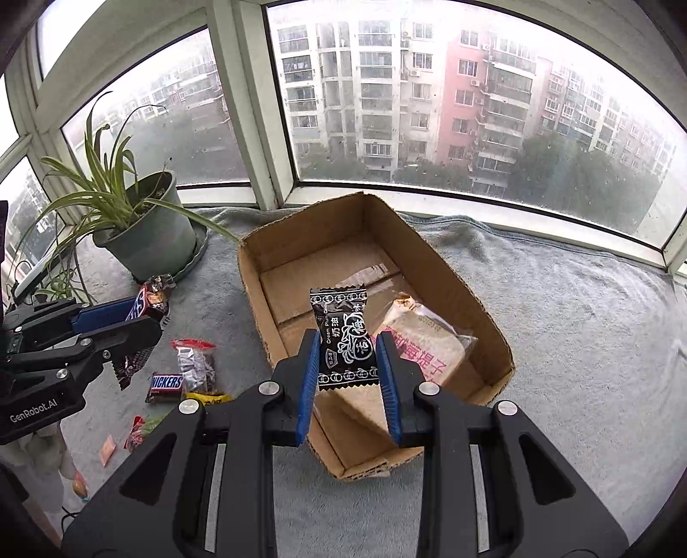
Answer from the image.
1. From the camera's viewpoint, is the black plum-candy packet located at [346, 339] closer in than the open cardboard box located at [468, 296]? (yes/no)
yes
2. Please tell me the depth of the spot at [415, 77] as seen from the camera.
Approximately 244 millimetres.
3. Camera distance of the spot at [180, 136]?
353 millimetres from the camera.
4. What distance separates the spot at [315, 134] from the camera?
Somewhere near 334 millimetres.
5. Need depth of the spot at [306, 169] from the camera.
Depth: 382 millimetres.
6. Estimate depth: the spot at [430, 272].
It's roughly 258 millimetres from the lens.
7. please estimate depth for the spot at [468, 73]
It's roughly 220 millimetres from the lens.
